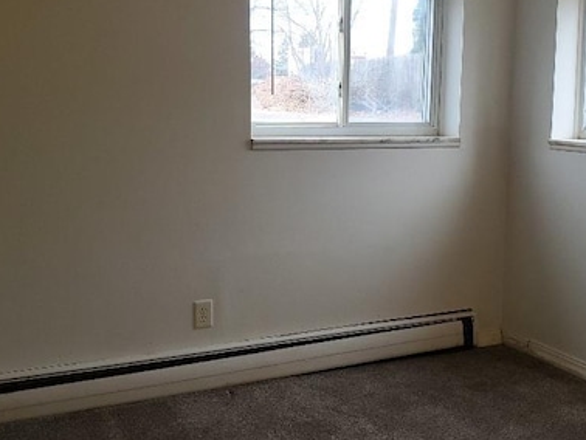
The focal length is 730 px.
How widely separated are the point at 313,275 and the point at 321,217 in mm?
252

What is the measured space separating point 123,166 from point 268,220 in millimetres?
635

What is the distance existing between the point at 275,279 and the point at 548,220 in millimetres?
1273

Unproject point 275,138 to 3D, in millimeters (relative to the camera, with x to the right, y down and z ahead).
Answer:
(-72, -339, 3045)

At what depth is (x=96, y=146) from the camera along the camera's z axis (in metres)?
2.78

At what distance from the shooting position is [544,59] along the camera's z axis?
321cm

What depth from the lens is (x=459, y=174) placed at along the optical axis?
341 centimetres

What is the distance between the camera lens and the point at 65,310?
2840 millimetres

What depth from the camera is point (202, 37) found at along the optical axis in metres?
2.85

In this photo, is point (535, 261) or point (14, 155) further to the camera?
point (535, 261)

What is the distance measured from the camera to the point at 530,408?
2832mm

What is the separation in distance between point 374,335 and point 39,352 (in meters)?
1.38

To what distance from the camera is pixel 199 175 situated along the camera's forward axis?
9.64 ft

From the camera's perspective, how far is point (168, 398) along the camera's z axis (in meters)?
2.94

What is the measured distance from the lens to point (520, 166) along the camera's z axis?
11.2ft

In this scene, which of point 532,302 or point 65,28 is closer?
point 65,28

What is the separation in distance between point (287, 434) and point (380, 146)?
130 centimetres

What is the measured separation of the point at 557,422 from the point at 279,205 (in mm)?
1370

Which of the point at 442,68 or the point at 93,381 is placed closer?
the point at 93,381

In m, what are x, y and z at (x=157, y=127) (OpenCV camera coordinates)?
(-0.52, -0.36, 2.85)

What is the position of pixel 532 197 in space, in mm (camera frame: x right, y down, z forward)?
(1121, -105, 3372)
